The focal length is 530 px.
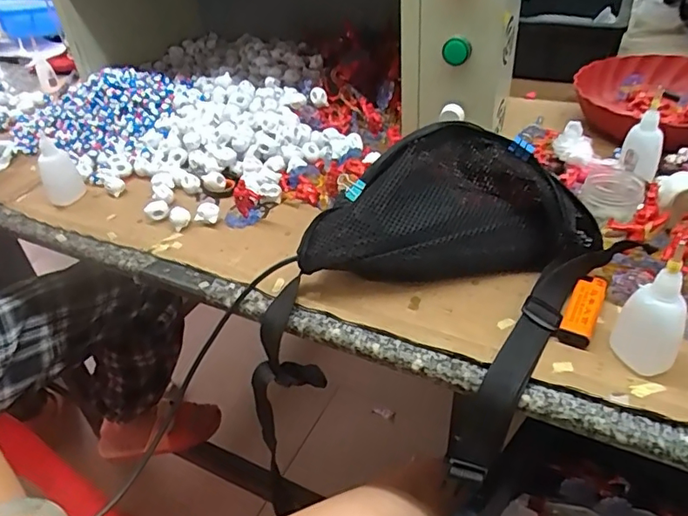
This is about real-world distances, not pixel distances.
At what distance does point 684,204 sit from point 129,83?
0.752 metres

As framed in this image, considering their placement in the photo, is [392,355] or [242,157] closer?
[392,355]

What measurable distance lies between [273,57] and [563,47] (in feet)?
1.527

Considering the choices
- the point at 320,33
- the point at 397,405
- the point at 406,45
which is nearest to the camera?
the point at 406,45

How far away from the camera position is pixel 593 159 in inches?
23.24

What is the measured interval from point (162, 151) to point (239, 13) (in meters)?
0.518

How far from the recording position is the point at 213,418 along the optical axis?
111.3cm

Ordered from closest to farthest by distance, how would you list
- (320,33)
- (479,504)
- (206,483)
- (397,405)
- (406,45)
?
(479,504) < (406,45) < (320,33) < (206,483) < (397,405)

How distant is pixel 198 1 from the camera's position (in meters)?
1.130

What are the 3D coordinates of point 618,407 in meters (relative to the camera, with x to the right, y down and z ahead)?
(0.192, 0.104, 0.372)

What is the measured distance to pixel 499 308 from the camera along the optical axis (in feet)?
1.473

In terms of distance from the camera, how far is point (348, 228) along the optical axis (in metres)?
0.461

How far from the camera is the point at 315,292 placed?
1.604ft

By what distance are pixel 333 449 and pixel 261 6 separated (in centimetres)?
100.3

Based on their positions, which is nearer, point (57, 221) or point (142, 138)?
point (57, 221)

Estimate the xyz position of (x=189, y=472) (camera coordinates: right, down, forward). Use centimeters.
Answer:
(-31.1, 43.1, 107.2)

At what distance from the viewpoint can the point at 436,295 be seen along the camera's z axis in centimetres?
46.8

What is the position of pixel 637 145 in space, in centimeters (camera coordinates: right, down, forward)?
(31.7, -12.2, 57.8)

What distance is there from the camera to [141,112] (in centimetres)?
77.6

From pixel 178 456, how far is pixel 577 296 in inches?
35.64

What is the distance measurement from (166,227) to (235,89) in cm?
26.3

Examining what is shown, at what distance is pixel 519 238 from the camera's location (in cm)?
45.5

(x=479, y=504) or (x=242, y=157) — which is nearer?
(x=479, y=504)
